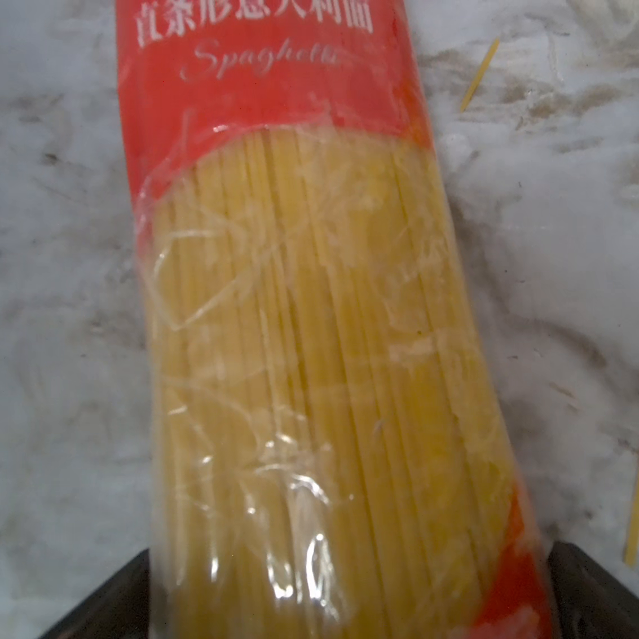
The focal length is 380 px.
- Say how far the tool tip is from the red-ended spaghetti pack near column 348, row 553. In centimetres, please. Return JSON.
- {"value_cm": 3.0}
